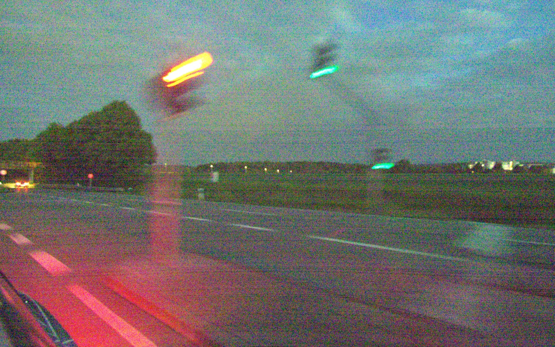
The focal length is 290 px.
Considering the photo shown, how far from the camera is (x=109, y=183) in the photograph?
43.5 m

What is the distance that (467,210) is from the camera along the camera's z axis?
47.7ft

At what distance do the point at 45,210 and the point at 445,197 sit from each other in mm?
20570

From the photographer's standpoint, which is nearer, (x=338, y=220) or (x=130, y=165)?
(x=338, y=220)

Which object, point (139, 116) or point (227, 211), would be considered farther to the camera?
point (139, 116)

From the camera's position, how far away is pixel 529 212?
1321 cm

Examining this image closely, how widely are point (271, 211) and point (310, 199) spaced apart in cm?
649

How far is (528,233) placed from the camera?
29.5 ft

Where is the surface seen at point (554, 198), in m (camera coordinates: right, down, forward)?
(13.31, 1.19, 13.65)

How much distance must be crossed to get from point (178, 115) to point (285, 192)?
20044mm

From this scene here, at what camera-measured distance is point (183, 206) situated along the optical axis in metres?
16.4

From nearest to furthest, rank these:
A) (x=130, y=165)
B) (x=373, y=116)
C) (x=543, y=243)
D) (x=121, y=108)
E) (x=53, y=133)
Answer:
(x=543, y=243) → (x=373, y=116) → (x=130, y=165) → (x=121, y=108) → (x=53, y=133)

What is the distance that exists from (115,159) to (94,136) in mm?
6732

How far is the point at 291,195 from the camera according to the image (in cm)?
2074

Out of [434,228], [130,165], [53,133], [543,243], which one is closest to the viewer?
[543,243]

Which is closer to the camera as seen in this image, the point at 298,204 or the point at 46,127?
the point at 298,204

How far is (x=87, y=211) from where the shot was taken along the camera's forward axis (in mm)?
13212

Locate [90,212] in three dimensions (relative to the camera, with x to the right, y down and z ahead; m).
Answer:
(-7.88, 1.69, 12.43)

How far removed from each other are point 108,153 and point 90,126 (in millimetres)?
7710

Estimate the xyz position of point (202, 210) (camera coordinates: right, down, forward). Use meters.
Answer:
(-3.46, 1.84, 14.19)

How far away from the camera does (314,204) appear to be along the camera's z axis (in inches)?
740

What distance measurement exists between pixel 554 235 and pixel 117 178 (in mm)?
46339

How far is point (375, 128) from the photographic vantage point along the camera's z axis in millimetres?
15532
